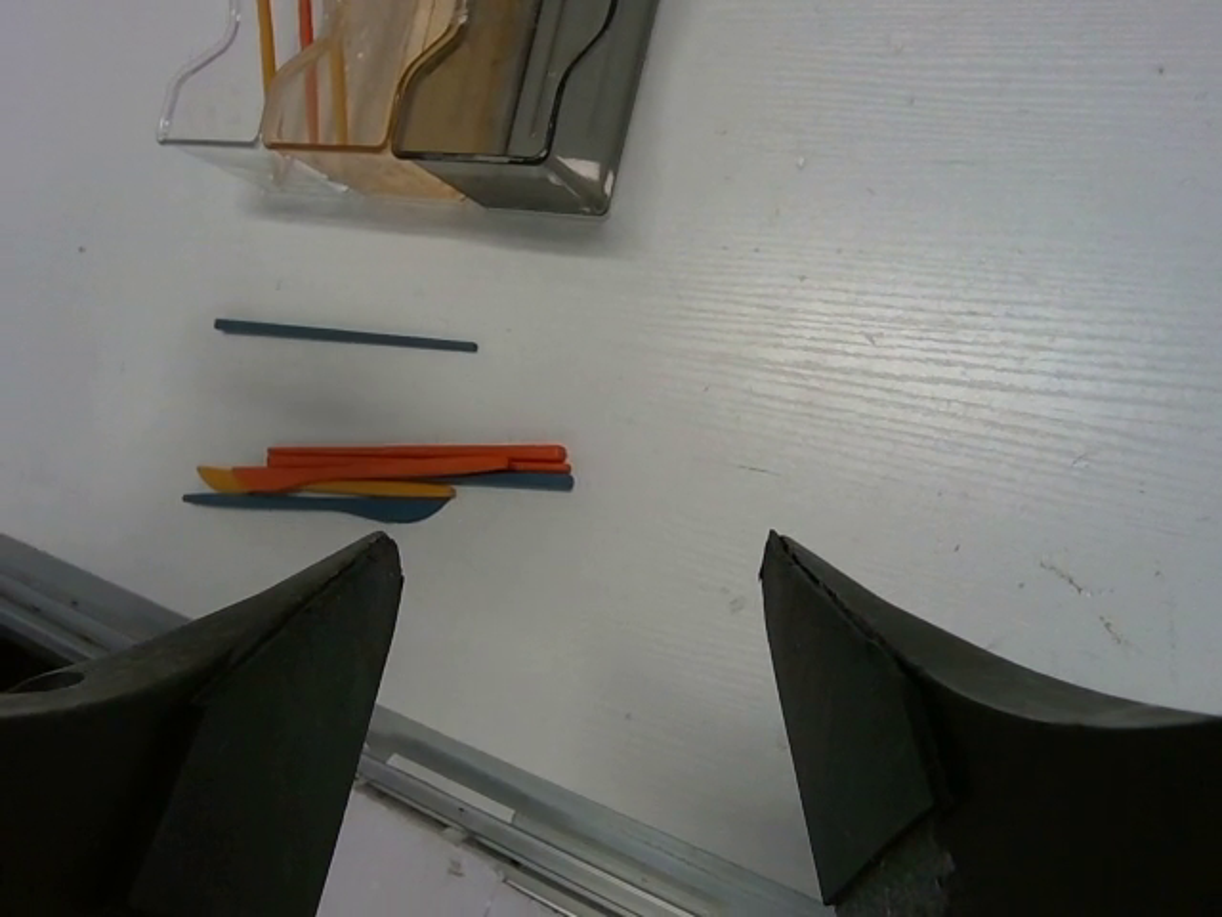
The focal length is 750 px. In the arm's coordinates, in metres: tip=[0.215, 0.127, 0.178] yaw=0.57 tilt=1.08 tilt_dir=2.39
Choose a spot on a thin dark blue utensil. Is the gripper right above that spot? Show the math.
Thin dark blue utensil: at (388, 511)
Where the gripper would land: (771, 563)
Offset right in the image ≈ -0.194 m
Offset up in the image ≈ 0.026 m
Image right, in the arm's axes = (cos(yaw), sin(yaw)) = (cos(0.57), sin(0.57)) = (0.842, 0.540)
Image up, in the arm's axes = (-sin(yaw), cos(yaw)) = (-0.540, 0.842)
Move = offset right × image right + offset up × image up = -0.194 × (0.842, 0.540) + 0.026 × (-0.540, 0.842) = (-0.177, -0.083) m
New position = tip + move = (0.215, 0.127) + (-0.177, -0.083) = (0.038, 0.044) m
Distance to move = √((-0.177)² + (-0.083)²) = 0.195 m
Lined up (within 0.02 m)? 0.195 ≥ 0.02, so no
